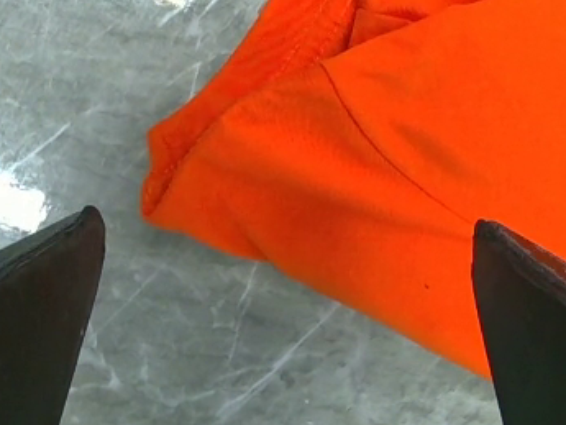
I need to know which of pixel (x=43, y=379) and pixel (x=299, y=54) is farther from the camera. Answer in JSON.
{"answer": "pixel (x=299, y=54)"}
Distance between pixel (x=299, y=54) and pixel (x=369, y=383) please
I need it in cm. A rough figure will do. Answer in JSON.
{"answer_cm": 15}
From the camera's point of view, is pixel (x=519, y=227) more than 12 cm away? Answer in JSON.
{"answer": true}
